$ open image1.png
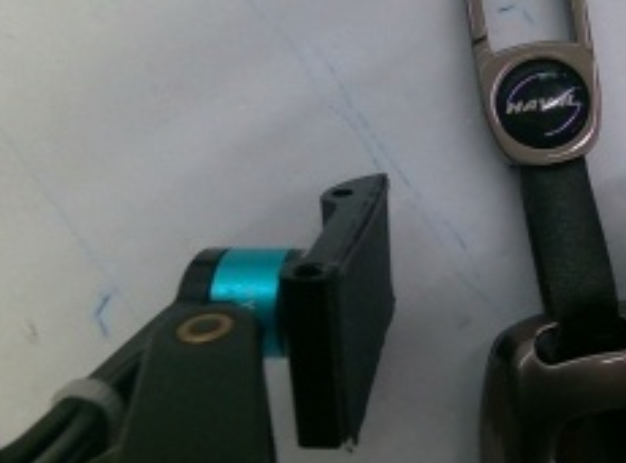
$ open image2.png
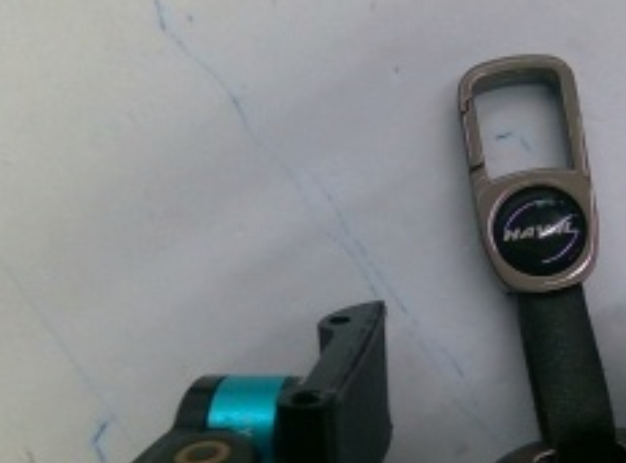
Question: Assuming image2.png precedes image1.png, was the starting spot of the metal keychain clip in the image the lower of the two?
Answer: Yes

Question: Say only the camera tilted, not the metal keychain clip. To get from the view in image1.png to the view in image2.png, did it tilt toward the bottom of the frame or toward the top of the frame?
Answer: Toward the top of the frame

